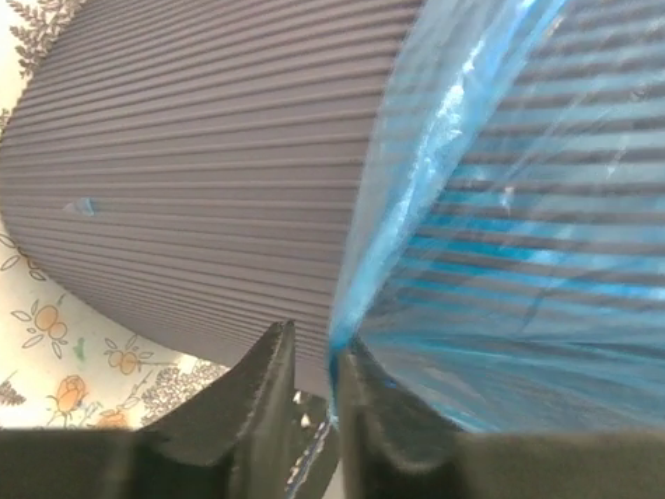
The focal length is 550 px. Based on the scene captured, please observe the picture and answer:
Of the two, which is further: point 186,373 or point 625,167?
point 186,373

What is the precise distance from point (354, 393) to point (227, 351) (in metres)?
0.116

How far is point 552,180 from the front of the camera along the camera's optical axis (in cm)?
11.6

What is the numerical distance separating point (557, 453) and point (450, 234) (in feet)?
0.313

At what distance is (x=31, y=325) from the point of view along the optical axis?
0.861ft

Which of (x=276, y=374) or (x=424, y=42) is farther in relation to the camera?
(x=424, y=42)

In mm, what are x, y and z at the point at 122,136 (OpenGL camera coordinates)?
(-72, 39, -187)

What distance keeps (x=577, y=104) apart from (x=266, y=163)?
0.254 feet

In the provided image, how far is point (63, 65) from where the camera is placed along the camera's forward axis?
0.237 m

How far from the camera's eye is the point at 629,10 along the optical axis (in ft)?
0.358

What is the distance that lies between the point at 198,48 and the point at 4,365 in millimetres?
180

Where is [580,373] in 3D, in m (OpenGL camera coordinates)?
(0.052, -0.026, -0.116)

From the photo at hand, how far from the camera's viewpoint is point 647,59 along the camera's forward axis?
10.8 centimetres

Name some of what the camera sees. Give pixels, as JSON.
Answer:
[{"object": "bare mesh", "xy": [203, 138]}]

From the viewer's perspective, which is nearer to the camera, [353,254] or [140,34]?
[353,254]

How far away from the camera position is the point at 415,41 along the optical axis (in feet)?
0.434

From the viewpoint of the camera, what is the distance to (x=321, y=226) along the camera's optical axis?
145 mm

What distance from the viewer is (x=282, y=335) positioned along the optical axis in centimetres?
12.9
